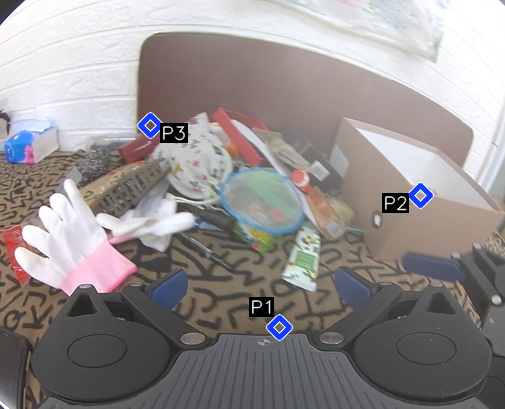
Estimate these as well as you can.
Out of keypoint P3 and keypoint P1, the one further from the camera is keypoint P3.
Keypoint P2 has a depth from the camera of two hundred twenty-five millimetres.
